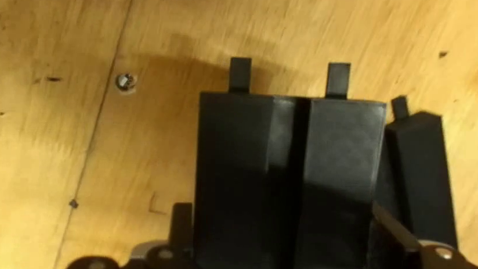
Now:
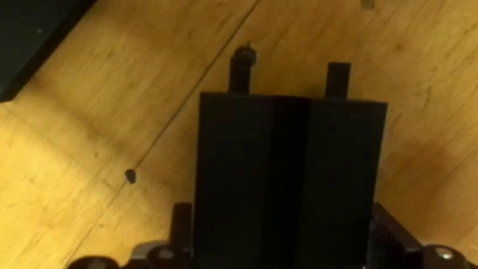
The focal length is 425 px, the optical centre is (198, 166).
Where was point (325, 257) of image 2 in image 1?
moved
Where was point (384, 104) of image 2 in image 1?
moved
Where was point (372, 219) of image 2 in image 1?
on the gripper
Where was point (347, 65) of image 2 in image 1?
moved
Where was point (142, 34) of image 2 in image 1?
out of view
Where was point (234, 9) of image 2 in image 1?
out of view
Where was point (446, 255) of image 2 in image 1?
on the gripper
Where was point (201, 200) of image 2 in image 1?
on the gripper
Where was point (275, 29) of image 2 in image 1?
out of view
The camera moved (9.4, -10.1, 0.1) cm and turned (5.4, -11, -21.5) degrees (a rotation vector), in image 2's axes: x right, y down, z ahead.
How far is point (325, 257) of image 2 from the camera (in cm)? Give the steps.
Match in image 1: it moved, so can't triangulate
Depth ≈ 15.2 cm
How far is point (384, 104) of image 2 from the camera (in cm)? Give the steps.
Match in image 1: it moved, so can't triangulate
Depth ≈ 14.0 cm
